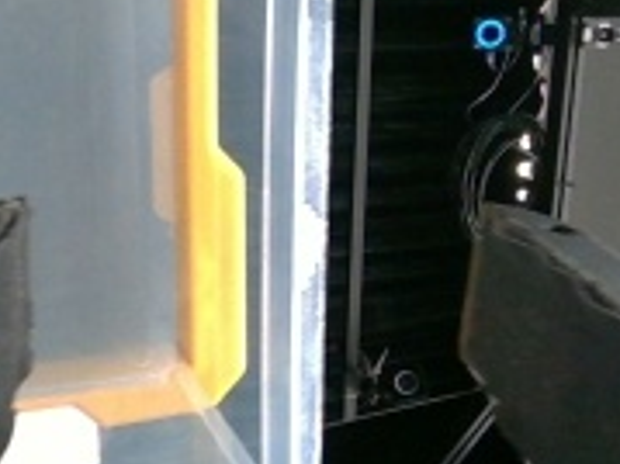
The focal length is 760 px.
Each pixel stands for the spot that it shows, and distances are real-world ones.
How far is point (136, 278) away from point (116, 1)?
73 millimetres

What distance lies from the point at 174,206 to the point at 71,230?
28 mm

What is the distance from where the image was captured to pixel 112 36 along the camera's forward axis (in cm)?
18.3

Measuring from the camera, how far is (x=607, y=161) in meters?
3.38

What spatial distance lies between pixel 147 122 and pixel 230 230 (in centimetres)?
3.6

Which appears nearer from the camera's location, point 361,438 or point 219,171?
point 219,171

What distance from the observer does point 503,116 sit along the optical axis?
71.14 inches

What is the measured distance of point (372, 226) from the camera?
2.60 metres

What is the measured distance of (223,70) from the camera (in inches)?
7.52

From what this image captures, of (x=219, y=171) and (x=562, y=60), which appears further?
(x=562, y=60)

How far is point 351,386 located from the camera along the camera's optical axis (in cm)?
217.3

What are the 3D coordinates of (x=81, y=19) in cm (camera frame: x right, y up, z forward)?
(-5.7, 5.3, 17.8)

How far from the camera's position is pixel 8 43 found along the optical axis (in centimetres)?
17.2

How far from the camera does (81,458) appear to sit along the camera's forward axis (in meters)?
0.16

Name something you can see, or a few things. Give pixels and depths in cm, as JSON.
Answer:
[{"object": "pulled-out drawer", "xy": [43, 88], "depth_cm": 17.9}]

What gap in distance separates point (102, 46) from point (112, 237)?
50mm

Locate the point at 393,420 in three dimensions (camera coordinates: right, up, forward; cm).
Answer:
(19.2, -46.2, 193.6)

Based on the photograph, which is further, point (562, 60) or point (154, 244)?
point (562, 60)
